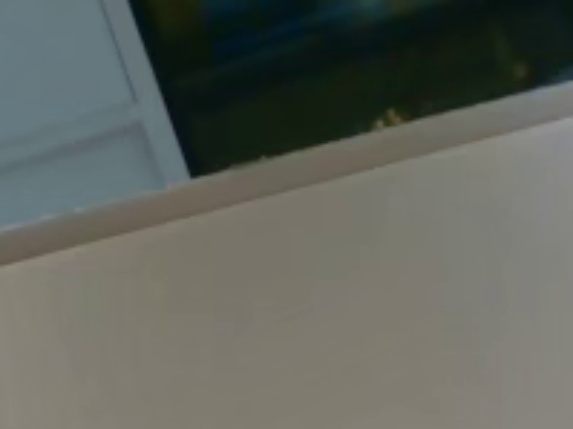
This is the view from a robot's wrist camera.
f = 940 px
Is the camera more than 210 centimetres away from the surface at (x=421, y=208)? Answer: No
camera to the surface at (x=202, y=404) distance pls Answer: ~80.6 centimetres
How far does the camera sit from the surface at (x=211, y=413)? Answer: ~80.5 centimetres
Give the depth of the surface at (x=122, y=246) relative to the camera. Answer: ~84.0 centimetres
